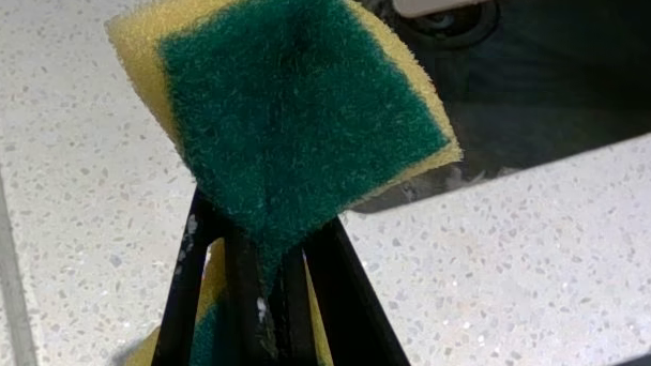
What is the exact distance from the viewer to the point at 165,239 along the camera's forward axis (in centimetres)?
28.9

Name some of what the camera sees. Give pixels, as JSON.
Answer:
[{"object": "green-and-yellow sponge", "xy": [298, 106]}, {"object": "sink", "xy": [581, 64]}]

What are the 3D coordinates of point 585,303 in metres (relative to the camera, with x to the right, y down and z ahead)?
(0.100, 0.048, 0.294)

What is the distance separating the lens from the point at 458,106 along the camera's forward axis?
26.70 inches

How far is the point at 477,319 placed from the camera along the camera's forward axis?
284 mm

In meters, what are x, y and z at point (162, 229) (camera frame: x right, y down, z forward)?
(-0.070, 0.020, 0.291)

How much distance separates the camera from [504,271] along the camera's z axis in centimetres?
29.6

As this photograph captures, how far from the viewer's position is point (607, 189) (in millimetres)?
321

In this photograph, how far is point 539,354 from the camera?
0.919 feet

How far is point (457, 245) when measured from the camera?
11.74 inches

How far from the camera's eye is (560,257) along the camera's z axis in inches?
11.91
